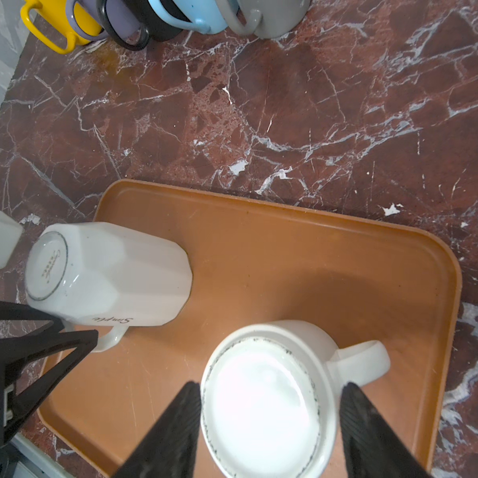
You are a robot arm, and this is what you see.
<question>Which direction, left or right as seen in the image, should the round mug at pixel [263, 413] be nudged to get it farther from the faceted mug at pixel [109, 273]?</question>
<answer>right</answer>
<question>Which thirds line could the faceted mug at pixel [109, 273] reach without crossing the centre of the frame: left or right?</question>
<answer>left</answer>
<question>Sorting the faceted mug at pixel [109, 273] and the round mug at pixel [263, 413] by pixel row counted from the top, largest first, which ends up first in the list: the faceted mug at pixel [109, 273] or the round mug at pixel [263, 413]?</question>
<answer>the round mug</answer>
